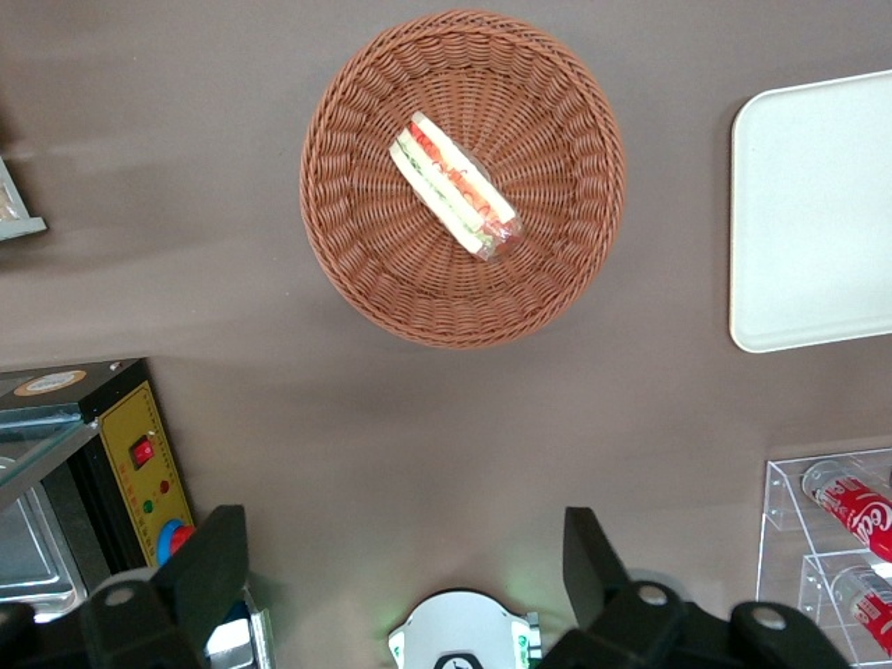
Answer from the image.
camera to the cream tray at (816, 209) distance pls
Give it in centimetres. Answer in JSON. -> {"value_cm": 54.7}
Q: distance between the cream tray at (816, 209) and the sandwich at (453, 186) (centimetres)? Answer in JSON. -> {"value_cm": 38.6}
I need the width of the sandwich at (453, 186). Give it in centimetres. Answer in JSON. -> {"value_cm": 5.4}
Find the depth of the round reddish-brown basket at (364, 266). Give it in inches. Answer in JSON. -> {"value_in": 21.2}
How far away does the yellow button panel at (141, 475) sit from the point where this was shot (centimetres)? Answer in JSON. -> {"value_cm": 55.6}
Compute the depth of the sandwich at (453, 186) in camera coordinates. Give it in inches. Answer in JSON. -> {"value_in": 17.3}
